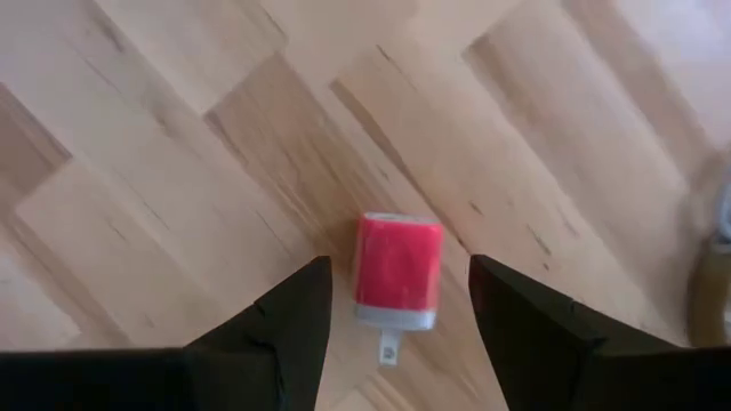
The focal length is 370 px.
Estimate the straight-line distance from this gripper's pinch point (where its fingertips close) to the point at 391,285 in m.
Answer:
0.014

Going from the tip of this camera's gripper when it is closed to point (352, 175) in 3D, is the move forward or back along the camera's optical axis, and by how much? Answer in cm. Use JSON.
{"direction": "forward", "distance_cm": 3.6}

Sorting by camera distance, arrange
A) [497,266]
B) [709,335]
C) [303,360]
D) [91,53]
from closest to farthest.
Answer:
[303,360], [497,266], [91,53], [709,335]

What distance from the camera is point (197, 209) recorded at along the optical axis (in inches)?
5.58

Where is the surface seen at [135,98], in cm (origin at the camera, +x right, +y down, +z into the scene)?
(-8.9, -4.1, 13.7)

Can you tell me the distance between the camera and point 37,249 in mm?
139

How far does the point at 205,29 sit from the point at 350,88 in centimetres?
5.8

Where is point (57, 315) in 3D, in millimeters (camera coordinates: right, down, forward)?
(-123, 42, 141)

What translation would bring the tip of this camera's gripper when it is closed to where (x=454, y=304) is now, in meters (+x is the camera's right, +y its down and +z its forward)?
(0.022, 0.021, 0.043)

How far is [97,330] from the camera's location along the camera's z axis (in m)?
0.143

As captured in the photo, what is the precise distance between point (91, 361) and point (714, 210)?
0.693 feet

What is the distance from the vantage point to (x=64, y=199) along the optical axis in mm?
138

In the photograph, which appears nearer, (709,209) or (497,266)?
(497,266)

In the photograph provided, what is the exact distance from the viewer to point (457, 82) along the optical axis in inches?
5.68

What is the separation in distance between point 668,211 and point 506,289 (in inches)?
4.76

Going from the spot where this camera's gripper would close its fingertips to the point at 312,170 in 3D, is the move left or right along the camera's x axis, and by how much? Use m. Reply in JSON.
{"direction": "left", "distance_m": 0.035}

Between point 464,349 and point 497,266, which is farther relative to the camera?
point 464,349

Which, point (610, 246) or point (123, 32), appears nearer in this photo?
point (123, 32)

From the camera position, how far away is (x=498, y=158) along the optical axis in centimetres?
14.8

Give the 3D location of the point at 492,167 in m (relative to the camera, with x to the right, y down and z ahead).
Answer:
(0.047, -0.016, 0.148)

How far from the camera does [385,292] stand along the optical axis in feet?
0.392

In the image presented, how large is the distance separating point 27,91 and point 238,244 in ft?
0.307

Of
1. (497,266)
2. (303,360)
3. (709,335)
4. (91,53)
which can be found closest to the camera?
(303,360)

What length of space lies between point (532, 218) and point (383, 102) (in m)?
0.077

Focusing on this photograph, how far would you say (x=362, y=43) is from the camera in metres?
0.141

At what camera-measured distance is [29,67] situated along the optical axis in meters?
0.133
